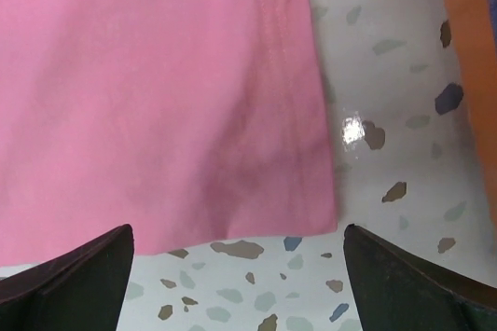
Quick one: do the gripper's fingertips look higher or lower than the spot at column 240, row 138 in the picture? Lower
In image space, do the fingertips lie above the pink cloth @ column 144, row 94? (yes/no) No
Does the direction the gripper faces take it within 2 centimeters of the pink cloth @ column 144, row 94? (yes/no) No
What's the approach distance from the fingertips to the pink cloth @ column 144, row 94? About 7.9 centimeters
